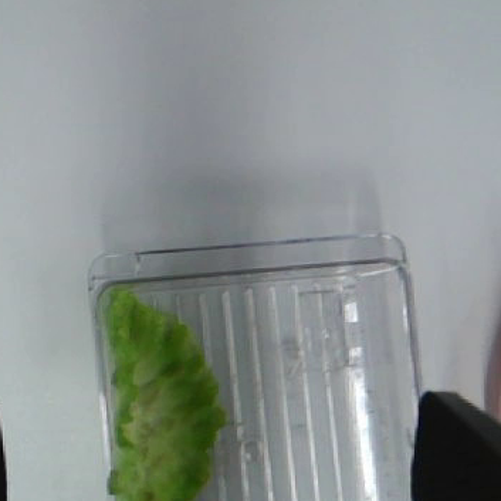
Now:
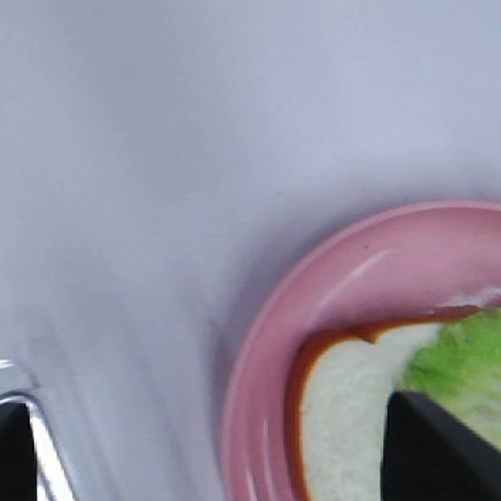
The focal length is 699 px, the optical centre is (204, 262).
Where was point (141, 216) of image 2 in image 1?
[480, 156]
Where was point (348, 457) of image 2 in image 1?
out of view
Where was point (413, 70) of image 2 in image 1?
out of view
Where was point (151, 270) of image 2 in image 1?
[476, 203]
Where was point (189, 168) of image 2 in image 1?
out of view
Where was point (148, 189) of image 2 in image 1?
[493, 135]
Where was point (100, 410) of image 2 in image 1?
[404, 307]
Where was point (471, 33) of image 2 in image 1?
out of view
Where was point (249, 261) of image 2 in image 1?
out of view
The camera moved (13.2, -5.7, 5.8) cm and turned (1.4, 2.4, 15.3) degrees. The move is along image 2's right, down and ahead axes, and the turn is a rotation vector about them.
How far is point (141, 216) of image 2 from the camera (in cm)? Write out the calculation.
In image 1: (480, 156)
Lens distortion: small
Without the rotation = (480, 156) rotated by (-1.4, -2.4, -15.3) degrees = (411, 111)
Disparity in x = 411 − 141 = 270 px
Pixels from centre = 411 − 204 = 207 px
Depth = (focal length × move right − pixels from centre × move ahead) ÷ disparity = (699 × 13.2 − 207 × 5.8) ÷ 270 = (9226.8 − 1200.6) ÷ 270 = 8026.2 ÷ 270 = 29.7 cm
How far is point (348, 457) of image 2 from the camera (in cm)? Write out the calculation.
In image 1: out of view, so can't triangulate
Depth ≈ 28.4 cm
